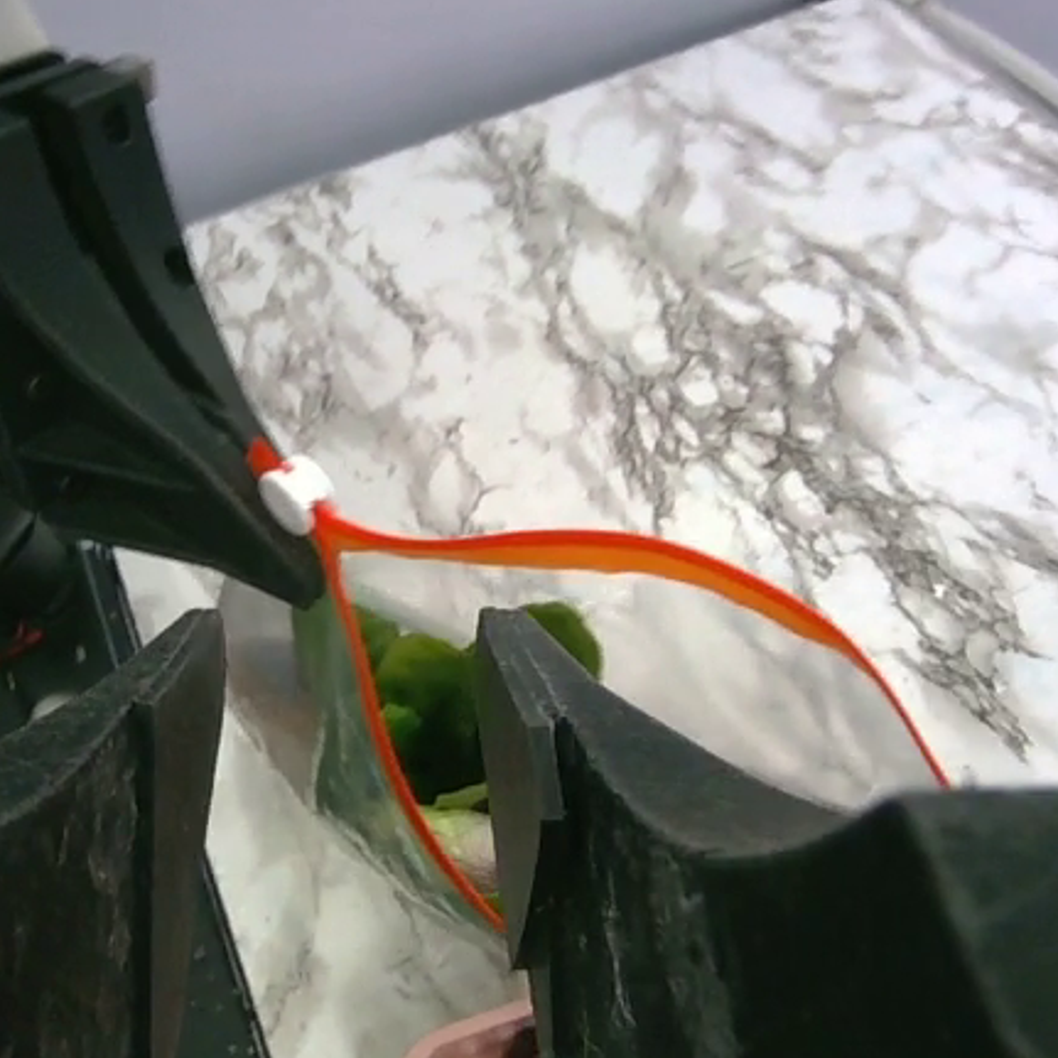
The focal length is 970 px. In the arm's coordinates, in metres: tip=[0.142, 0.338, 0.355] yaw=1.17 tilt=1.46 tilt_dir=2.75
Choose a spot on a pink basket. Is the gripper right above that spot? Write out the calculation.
Pink basket: at (465, 1054)
Spot straight below the gripper: (438, 961)
Offset right in the picture ~ 0.010 m
Offset up in the picture ~ -0.040 m
Picture right, in the arm's axes = (cos(yaw), sin(yaw)) = (cos(1.17), sin(1.17)) = (0.390, 0.921)
Picture up, in the arm's axes = (-sin(yaw), cos(yaw)) = (-0.921, 0.390)
Move = offset right * picture right + offset up * picture up = 0.010 * (0.390, 0.921) + (-0.040) * (-0.921, 0.390) = (0.041, -0.006) m
Goal = tip + move = (0.142, 0.338) + (0.041, -0.006) = (0.183, 0.332) m
Distance to move = sqrt(0.041**2 + (-0.006)**2) = 0.041 m
Lined up (within 0.02 m)? 0.041 >= 0.02, so no
